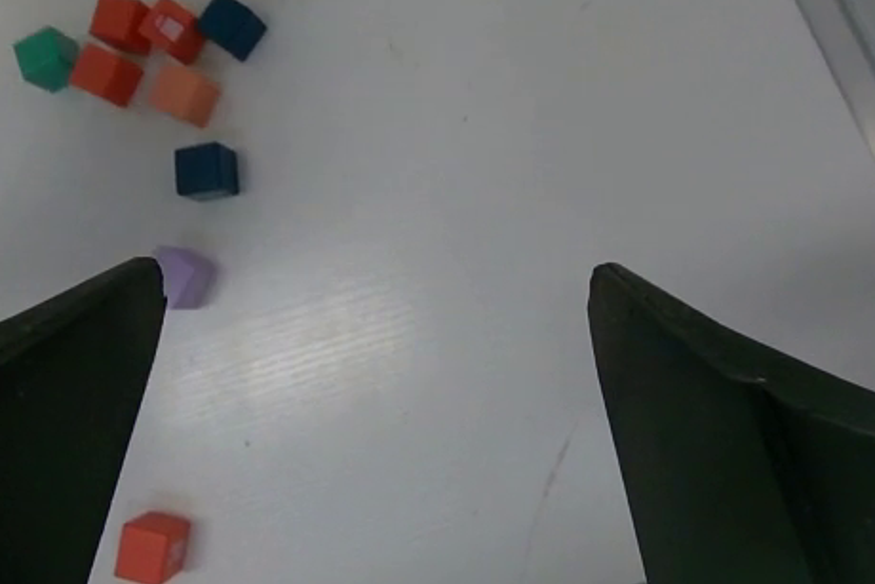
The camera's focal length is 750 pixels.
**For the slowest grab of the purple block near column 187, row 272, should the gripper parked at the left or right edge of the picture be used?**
right

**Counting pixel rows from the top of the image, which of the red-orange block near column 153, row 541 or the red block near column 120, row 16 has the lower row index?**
the red block

